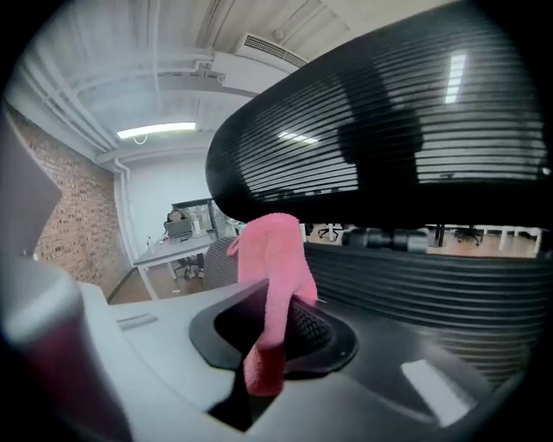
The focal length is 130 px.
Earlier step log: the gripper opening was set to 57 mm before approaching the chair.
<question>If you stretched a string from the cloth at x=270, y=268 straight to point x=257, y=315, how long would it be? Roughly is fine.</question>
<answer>4 centimeters or so.</answer>
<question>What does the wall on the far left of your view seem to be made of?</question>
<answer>Brick</answer>
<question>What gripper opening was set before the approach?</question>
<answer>57 mm</answer>
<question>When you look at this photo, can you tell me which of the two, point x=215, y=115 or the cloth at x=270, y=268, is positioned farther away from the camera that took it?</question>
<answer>point x=215, y=115</answer>
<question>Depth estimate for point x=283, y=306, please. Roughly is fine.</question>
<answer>That's 9 centimeters.</answer>
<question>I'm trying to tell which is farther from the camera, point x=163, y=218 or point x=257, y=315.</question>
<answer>Farther: point x=163, y=218</answer>
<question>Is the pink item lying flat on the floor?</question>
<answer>No, it isn't.</answer>
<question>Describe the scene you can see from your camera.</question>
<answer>You are in an office-like room with a brick wall on the left, a pale ceiling with pipes and a lit strip light, and desks in the background. Close to the camera, a soft pink item hangs over a dark part near the gripper. Large black ribbed or mesh surfaces, which look like parts of an office chair, fill much of the right side.</answer>
